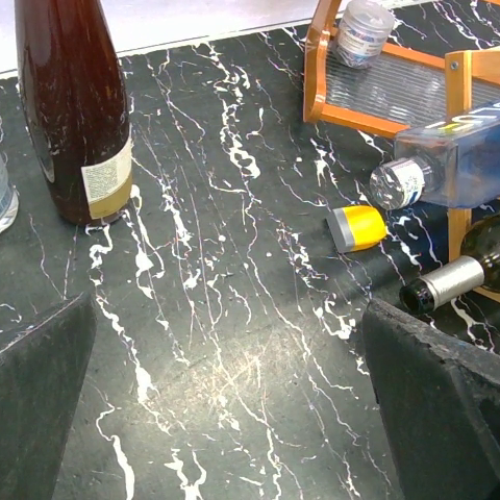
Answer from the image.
- Determine the vector, in metres, from the camera's origin to the wine bottle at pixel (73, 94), with components along x right, y up, z forward.
= (-0.100, 0.101, 0.283)
